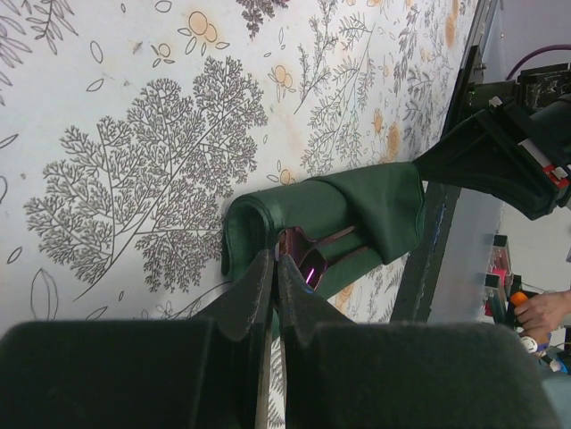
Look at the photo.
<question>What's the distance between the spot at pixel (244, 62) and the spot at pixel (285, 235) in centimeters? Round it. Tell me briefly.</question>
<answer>Close to 9 cm.</answer>
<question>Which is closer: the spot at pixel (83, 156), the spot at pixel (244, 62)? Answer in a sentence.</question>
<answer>The spot at pixel (83, 156) is in front.</answer>
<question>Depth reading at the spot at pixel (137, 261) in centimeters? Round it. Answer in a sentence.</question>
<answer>I'd say 15 cm.</answer>
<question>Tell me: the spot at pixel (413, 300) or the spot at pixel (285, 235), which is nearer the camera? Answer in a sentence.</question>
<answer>I'd say the spot at pixel (285, 235).</answer>
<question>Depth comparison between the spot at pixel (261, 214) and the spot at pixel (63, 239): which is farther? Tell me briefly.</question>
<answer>The spot at pixel (261, 214), by depth.</answer>
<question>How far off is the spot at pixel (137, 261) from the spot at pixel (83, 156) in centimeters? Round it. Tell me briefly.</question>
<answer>Best guess: 5 cm.</answer>
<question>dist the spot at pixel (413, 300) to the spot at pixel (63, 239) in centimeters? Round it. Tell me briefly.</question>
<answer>Just about 40 cm.</answer>
